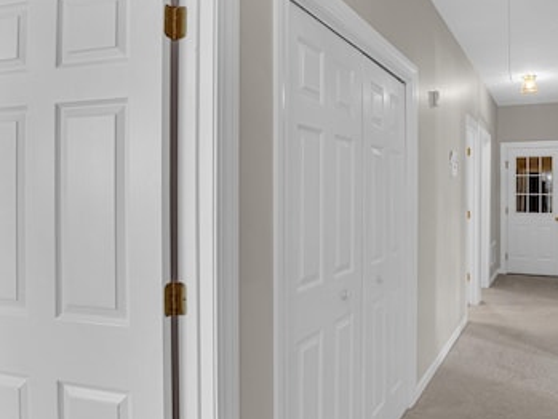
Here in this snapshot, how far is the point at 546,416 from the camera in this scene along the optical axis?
3242 millimetres

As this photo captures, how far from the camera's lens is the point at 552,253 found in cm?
839

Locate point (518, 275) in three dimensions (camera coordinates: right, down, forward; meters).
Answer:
(3.66, 1.01, 8.47)

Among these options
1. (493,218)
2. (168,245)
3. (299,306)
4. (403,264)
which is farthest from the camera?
(493,218)

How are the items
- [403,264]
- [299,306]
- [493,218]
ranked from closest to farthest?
[299,306]
[403,264]
[493,218]

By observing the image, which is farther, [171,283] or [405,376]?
[405,376]

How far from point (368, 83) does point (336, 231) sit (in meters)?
0.81

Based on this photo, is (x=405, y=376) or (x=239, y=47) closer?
(x=239, y=47)

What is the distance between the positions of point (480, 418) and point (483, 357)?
1.24m

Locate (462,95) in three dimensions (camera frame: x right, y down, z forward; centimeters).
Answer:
(174, -109, 520)

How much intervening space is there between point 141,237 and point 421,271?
2.54 m

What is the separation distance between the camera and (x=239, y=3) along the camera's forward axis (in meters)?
1.47

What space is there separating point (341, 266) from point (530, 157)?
722 cm

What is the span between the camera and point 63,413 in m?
1.55

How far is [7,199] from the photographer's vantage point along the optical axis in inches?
64.1

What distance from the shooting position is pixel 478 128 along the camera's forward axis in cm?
625

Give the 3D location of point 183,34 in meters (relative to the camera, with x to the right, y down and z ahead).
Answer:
(-0.25, -0.46, 1.40)

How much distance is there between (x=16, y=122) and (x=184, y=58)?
59 centimetres

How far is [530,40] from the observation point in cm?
499

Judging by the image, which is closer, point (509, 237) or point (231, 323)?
point (231, 323)

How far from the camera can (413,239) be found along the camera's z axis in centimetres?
328

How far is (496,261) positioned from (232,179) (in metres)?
7.82

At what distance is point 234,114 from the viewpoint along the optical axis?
144cm
